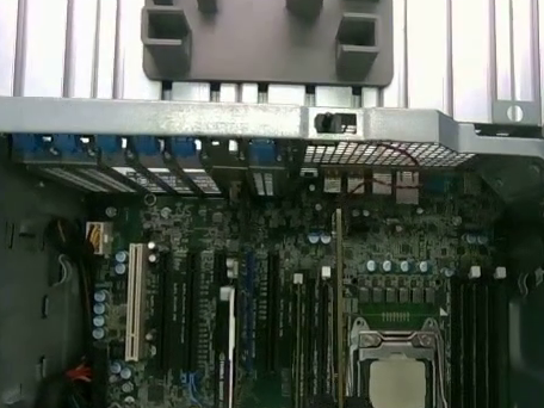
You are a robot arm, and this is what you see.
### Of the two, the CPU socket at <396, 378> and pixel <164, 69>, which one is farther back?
Pixel <164, 69>

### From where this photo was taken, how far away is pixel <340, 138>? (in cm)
22.4 cm

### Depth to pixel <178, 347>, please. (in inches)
14.0 in

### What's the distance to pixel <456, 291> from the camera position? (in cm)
35.6 cm

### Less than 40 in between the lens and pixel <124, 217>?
Yes

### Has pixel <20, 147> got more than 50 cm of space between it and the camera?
No

